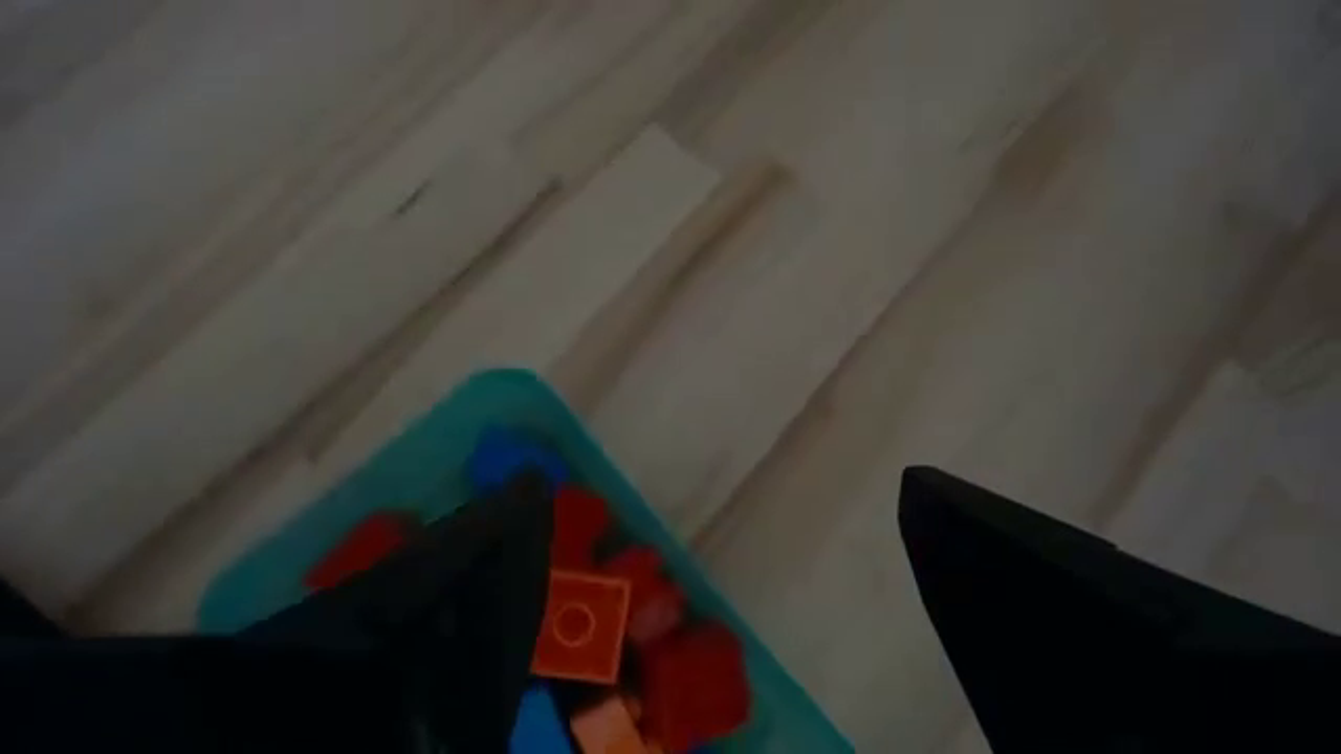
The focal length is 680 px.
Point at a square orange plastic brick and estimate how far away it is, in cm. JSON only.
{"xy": [579, 641], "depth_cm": 21.5}
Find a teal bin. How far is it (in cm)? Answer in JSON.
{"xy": [258, 593], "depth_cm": 21.1}
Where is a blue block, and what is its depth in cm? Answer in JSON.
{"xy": [537, 715], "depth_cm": 23.0}
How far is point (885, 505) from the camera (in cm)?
29.2
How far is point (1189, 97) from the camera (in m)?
0.342
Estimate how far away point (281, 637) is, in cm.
5.4
